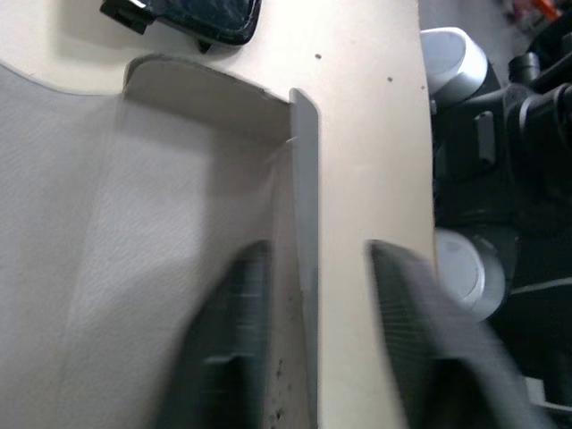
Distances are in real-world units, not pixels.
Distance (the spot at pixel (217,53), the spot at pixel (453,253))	244 millimetres
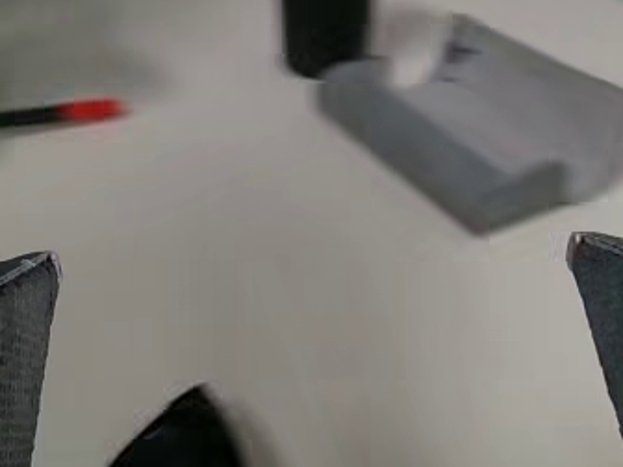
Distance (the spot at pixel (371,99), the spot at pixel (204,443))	242 millimetres
